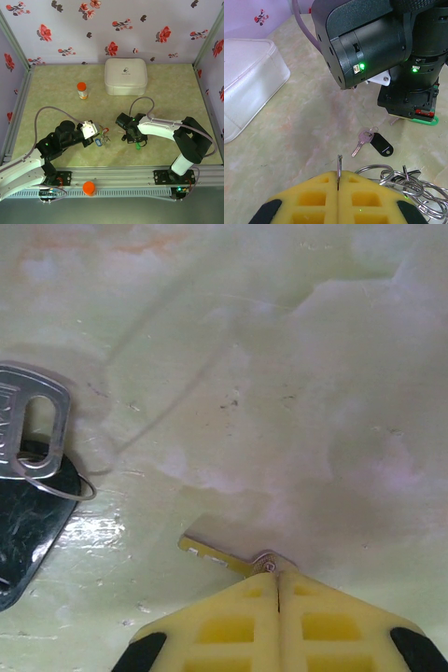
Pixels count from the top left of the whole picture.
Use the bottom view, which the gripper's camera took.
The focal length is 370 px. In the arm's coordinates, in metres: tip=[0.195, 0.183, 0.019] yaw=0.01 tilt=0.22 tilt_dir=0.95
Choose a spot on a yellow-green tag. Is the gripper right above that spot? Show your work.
Yellow-green tag: at (208, 552)
Going straight down, the gripper lands at: (272, 567)
Offset right in the picture ≈ -0.018 m
Offset up in the picture ≈ 0.006 m
Picture right, in the arm's axes = (cos(yaw), sin(yaw)) = (cos(0.01), sin(0.01)) = (1.000, 0.010)
Picture up, in the arm's axes = (-sin(yaw), cos(yaw)) = (-0.010, 1.000)
Move = offset right × picture right + offset up × picture up = -0.018 × (1.000, 0.010) + 0.006 × (-0.010, 1.000) = (-0.018, 0.006) m
Goal = tip + move = (0.195, 0.183) + (-0.018, 0.006) = (0.177, 0.189) m
Distance to move = √((-0.018)² + 0.006²) = 0.019 m
Lined up (within 0.02 m)? 0.019 < 0.02, so yes
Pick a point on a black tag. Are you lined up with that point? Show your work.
Black tag: at (19, 526)
Going straight down, the gripper lands at: (272, 567)
Offset right in the picture ≈ -0.062 m
Offset up in the picture ≈ 0.020 m
Picture right, in the arm's axes = (cos(yaw), sin(yaw)) = (cos(0.01), sin(0.01)) = (1.000, 0.010)
Picture up, in the arm's axes = (-sin(yaw), cos(yaw)) = (-0.010, 1.000)
Move = offset right × picture right + offset up × picture up = -0.062 × (1.000, 0.010) + 0.020 × (-0.010, 1.000) = (-0.062, 0.019) m
Goal = tip + move = (0.195, 0.183) + (-0.062, 0.019) = (0.133, 0.202) m
Distance to move = √((-0.062)² + 0.019²) = 0.065 m
Lined up (within 0.02 m)? 0.065 ≥ 0.02, so no
